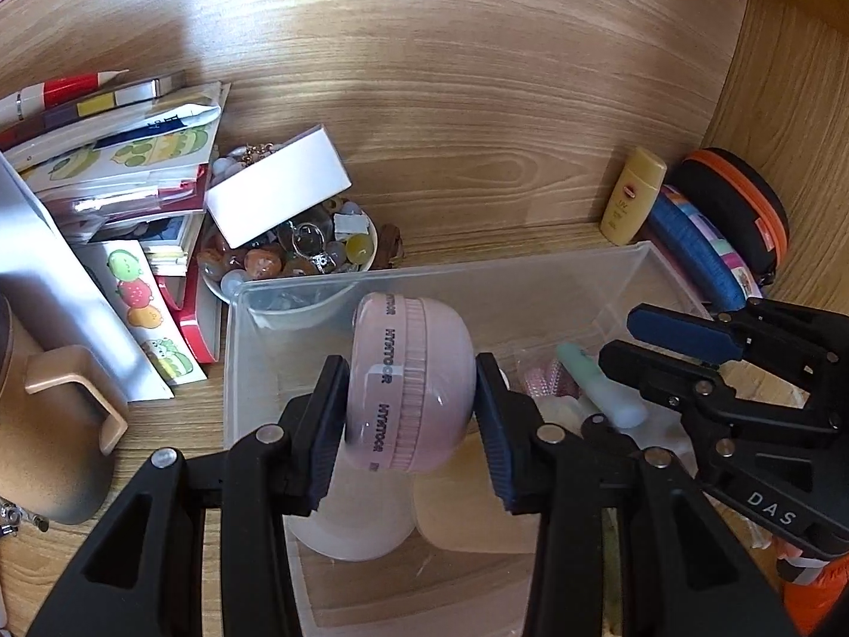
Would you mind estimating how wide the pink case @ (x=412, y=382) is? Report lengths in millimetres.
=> Looks like 35 millimetres.
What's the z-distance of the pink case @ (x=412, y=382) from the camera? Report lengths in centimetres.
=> The depth is 9.3 centimetres.
